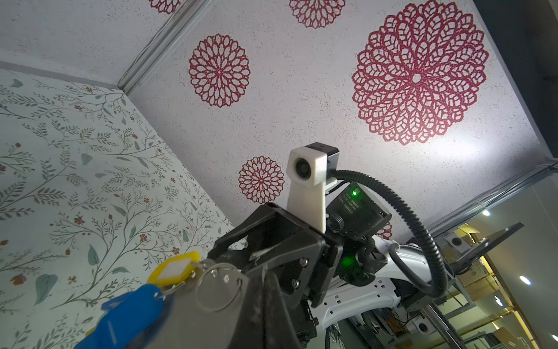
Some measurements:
Input: what is the distance from camera to point [78, 143] minus the distance to point [181, 269]
Answer in a sentence.
Output: Along the depth axis, point [78, 143] lies beyond point [181, 269] by 256 millimetres.
Input: distance from point [78, 143] to point [466, 92]? Answer in a sentence.
Output: From point [78, 143] to point [466, 92] it is 1034 millimetres.
Input: Give the depth of point [125, 229] relative to the camera. Answer in a sentence.
Output: Relative to the camera, point [125, 229] sits at a depth of 370 millimetres.
Input: does the camera sit more than 1000 millimetres from point [174, 90]
Output: No
Input: I'm wondering how far point [125, 229] is from point [88, 176]. Answer in a sentence.
Output: Point [88, 176] and point [125, 229] sit about 117 millimetres from each other.
Input: Let me know the depth of point [88, 176]. Answer in a sentence.
Output: The camera's distance to point [88, 176] comes out to 370 millimetres.
